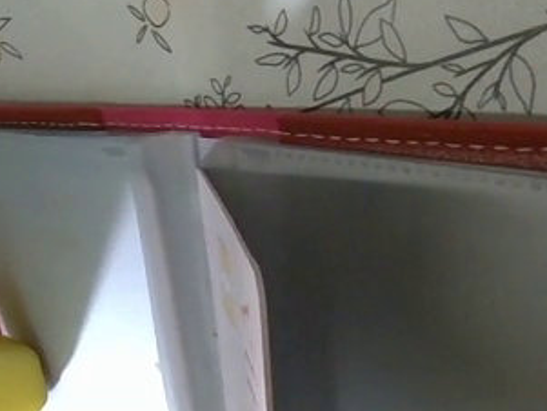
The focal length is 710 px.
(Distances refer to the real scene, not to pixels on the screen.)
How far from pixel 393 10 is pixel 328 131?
1.9 cm

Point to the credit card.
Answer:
(240, 333)

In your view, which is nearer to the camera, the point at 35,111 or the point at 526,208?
the point at 526,208

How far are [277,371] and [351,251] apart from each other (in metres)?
0.030

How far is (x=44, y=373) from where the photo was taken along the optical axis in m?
0.168

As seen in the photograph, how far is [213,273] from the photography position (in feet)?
0.402

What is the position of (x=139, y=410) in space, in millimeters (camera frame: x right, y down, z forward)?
(-29, 44, 149)

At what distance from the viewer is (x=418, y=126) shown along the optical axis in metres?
0.097

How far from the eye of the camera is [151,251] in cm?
12.7

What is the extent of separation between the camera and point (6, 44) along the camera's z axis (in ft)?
0.492

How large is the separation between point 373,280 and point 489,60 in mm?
34

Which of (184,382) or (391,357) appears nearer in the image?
(391,357)

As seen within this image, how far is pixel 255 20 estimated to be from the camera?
0.365ft

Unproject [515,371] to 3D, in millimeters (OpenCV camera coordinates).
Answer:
(33, 23, 95)

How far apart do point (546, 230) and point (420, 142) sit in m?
0.020

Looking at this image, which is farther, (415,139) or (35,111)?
(35,111)

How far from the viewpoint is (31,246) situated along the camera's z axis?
153mm

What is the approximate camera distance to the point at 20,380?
15.5cm
